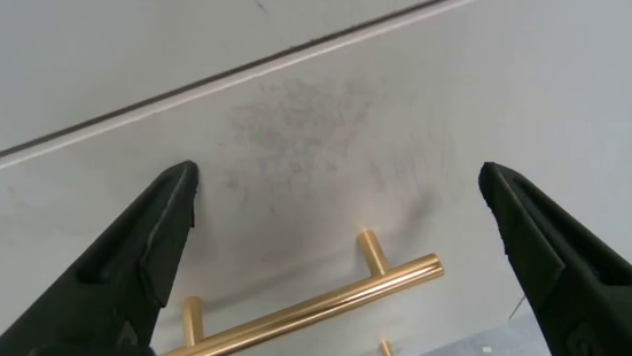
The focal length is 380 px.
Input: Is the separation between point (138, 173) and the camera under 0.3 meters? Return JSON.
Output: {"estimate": true}
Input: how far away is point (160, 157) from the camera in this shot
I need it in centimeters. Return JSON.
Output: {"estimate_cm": 12.9}
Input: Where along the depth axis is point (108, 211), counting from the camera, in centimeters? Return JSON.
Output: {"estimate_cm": 13.8}
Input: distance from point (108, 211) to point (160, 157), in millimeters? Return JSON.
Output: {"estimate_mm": 31}
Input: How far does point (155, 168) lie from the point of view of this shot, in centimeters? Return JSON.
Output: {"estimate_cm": 13.1}
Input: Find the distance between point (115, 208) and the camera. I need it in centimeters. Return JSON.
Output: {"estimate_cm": 13.7}
